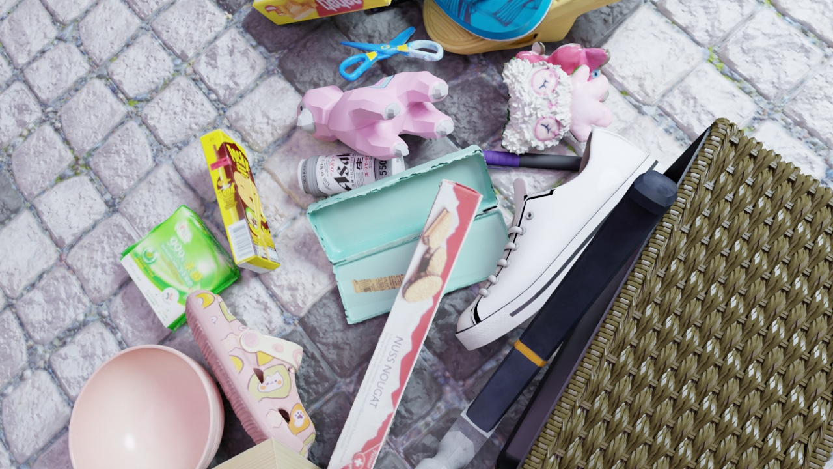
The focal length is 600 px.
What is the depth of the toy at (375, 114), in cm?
61.7
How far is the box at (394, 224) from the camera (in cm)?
60.6
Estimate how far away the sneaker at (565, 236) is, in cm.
55.2
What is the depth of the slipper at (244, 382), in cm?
58.9
